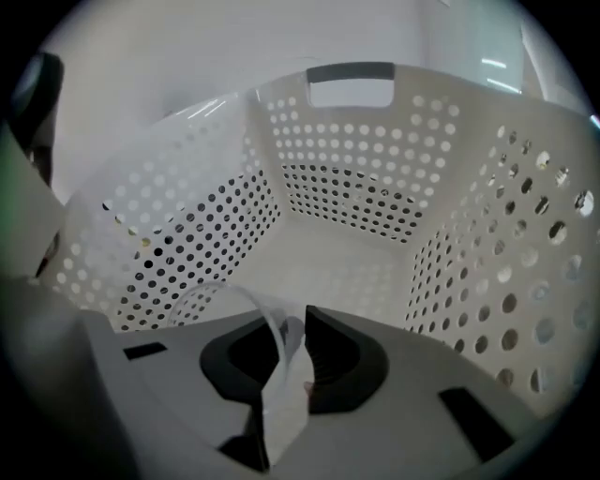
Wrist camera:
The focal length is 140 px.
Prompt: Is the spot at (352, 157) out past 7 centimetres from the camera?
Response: Yes.

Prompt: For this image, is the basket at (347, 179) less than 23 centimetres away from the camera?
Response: Yes.

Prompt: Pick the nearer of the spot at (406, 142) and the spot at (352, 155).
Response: The spot at (406, 142).

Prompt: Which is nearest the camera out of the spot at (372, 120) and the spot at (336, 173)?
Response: The spot at (372, 120).

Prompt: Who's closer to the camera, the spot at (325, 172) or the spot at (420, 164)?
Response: The spot at (420, 164).

